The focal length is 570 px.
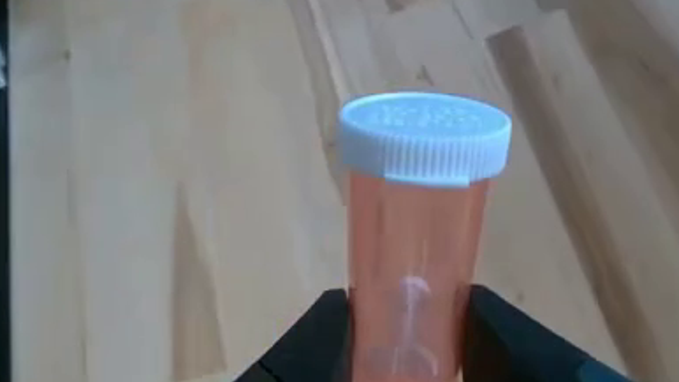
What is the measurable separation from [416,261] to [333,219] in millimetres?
213

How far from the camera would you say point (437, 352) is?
0.10m

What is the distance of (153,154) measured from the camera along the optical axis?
35.3 cm

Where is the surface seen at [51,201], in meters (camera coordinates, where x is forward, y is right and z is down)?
(0.363, -0.182, 0.007)

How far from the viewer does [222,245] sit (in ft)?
1.04

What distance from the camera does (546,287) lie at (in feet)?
0.85

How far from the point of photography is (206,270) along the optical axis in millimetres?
313

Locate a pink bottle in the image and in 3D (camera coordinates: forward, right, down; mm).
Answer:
(417,277), at (91, 13, 14)

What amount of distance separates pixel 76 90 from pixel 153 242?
5.36 inches

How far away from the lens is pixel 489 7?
1.052 feet

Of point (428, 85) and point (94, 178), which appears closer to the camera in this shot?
point (428, 85)

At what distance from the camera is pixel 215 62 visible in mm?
365

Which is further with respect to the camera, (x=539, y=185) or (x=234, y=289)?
(x=234, y=289)

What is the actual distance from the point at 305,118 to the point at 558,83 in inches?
5.44

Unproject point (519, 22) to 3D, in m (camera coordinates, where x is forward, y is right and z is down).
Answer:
(0.312, 0.099, -0.092)

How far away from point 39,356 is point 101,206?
9.2cm

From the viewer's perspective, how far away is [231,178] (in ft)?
1.08

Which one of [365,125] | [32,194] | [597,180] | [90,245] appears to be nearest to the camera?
[365,125]
